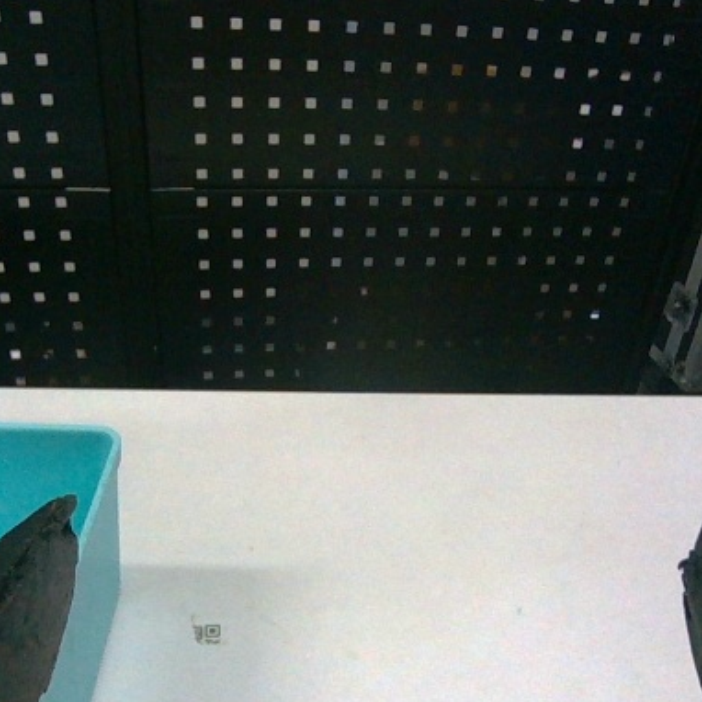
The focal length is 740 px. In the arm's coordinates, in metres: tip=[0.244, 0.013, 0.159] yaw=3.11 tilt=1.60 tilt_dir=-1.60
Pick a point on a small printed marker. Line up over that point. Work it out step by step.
Small printed marker: pixel (208, 634)
Spot straight below the gripper: below the image
Gap right in the image ≈ -0.067 m
Gap up in the image ≈ 0.195 m
Image right, in the arm's axes = (cos(yaw), sin(yaw)) = (cos(3.11), sin(3.11)) = (-1.000, 0.032)
Image up, in the arm's axes = (-sin(yaw), cos(yaw)) = (-0.032, -1.000)
Move = gap right × image right + gap up × image up = -0.067 × (-1.000, 0.032) + 0.195 × (-0.032, -1.000) = (0.061, -0.197) m
New position = tip + move = (0.244, 0.013) + (0.061, -0.197) = (0.305, -0.184) m
Length of the move = √(0.061² + (-0.197)²) = 0.206 m
Lined up to begin with (within 0.02 m)? 0.206 ≥ 0.02, so no
